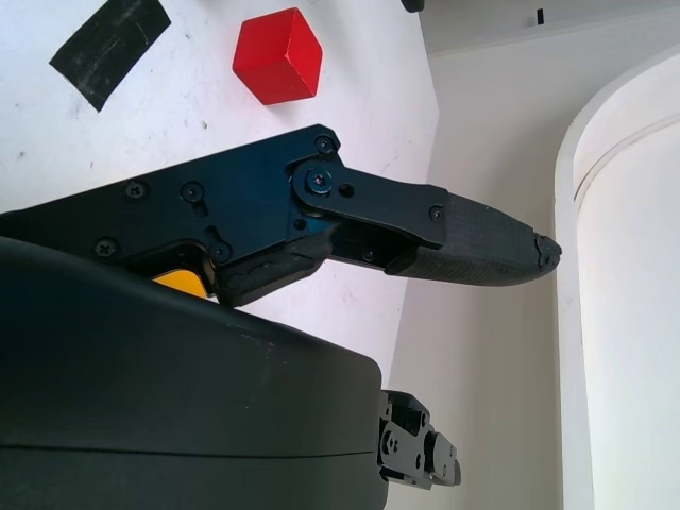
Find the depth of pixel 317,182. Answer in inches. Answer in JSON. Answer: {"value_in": 3.4}
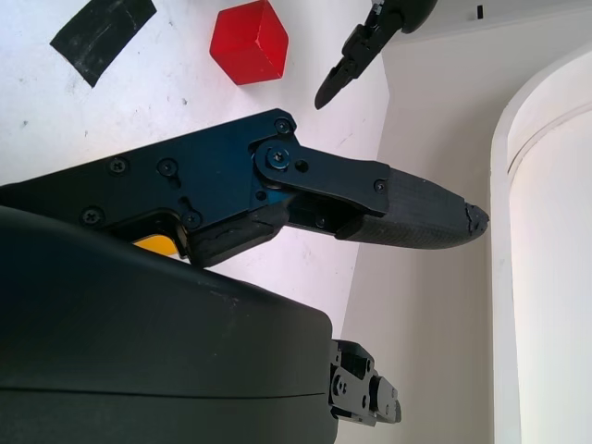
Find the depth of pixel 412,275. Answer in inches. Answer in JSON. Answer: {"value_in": 26.9}
